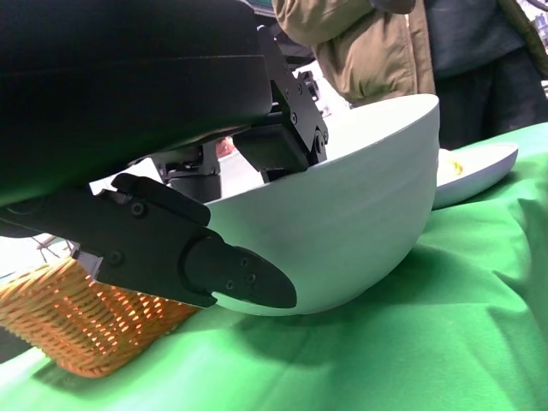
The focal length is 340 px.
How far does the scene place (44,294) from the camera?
197mm

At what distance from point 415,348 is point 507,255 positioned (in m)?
0.093

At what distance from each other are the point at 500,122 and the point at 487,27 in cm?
21.6

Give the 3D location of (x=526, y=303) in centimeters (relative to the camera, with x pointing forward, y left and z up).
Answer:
(14.6, -10.9, -4.3)

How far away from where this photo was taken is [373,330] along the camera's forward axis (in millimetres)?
159

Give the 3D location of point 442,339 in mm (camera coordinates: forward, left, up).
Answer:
(133, -65, -53)

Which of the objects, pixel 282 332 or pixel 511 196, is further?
pixel 511 196

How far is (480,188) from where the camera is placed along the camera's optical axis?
287 millimetres

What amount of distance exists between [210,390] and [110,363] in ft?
0.368

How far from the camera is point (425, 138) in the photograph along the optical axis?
161 millimetres

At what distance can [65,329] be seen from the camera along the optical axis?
0.214 metres

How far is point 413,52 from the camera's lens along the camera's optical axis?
73.2 centimetres

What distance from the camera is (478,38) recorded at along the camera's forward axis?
713mm

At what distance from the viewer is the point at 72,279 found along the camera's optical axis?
0.205 metres

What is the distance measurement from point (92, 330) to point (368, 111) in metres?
0.266

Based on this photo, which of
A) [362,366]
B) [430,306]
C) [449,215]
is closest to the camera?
[362,366]

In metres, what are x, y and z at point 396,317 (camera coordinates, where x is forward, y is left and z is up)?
(0.161, -0.056, -0.054)

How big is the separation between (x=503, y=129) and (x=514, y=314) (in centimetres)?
81.8

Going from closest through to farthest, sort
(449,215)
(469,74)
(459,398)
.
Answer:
(459,398) < (449,215) < (469,74)

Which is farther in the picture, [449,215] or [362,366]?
[449,215]

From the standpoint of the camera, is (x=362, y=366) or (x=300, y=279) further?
(x=300, y=279)

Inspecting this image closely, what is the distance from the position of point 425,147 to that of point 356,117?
0.137 metres

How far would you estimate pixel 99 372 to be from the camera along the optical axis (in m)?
0.232
